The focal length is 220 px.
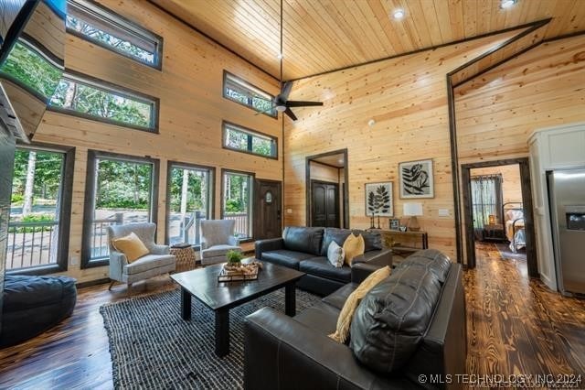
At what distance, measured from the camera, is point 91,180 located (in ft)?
11.9

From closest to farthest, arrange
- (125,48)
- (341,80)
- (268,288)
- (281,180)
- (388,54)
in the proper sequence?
1. (268,288)
2. (125,48)
3. (388,54)
4. (341,80)
5. (281,180)

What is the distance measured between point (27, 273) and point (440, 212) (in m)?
6.77

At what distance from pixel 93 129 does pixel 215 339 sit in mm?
3877

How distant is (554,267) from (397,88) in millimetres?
4124

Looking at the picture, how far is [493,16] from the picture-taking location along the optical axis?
3621 millimetres

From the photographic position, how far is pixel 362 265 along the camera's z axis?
235 centimetres

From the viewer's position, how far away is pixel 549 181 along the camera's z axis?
3234 millimetres

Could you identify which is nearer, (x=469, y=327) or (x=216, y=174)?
(x=469, y=327)

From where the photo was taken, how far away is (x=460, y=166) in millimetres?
4605

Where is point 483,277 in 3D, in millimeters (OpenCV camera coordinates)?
(3275, 1415, 3805)

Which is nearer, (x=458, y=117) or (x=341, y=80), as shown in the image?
(x=458, y=117)

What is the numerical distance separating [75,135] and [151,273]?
2.46 m

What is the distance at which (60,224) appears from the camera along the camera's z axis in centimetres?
335

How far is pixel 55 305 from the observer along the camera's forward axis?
90.0 inches

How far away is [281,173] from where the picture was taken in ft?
22.5

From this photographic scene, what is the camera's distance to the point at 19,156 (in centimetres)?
313

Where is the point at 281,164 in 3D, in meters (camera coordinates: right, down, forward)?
(-0.33, -0.95, 6.92)

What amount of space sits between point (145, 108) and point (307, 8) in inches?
138

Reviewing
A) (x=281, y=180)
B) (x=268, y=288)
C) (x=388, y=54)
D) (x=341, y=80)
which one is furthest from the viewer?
(x=281, y=180)

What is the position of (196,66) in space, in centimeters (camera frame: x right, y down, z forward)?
(-217, -289, 501)

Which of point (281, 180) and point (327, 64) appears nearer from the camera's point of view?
point (327, 64)

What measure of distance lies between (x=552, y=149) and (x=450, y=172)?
1326 millimetres
